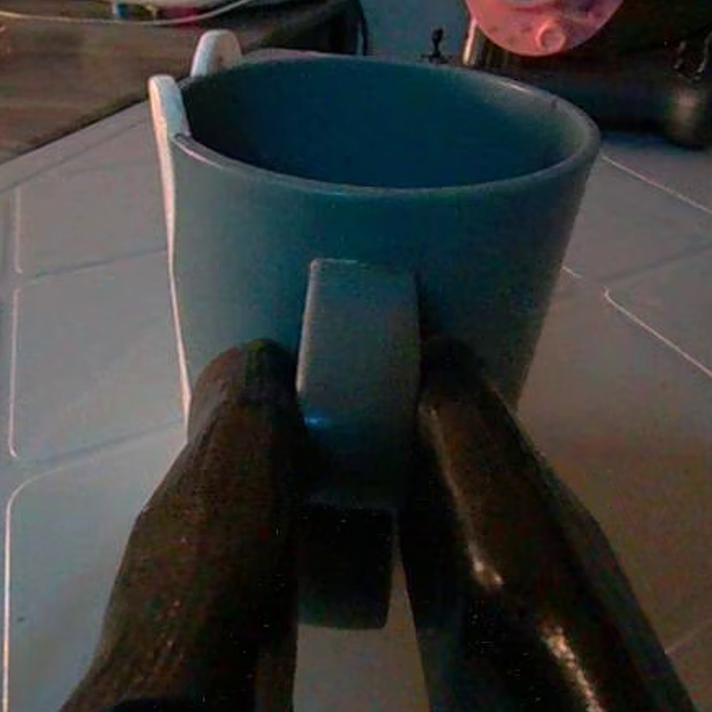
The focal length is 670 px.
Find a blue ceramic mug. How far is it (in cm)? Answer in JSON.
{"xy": [360, 207], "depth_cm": 8.4}
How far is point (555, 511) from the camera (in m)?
0.06
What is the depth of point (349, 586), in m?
0.09
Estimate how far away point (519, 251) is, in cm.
9.6
